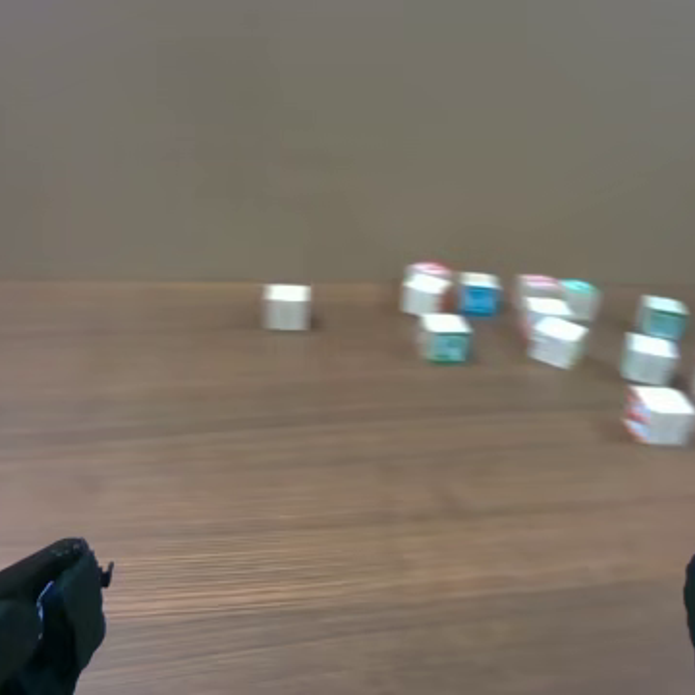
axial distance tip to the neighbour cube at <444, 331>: 38.7 cm.
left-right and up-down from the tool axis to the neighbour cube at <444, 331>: Right: 3.1 cm / down: 13.6 cm.
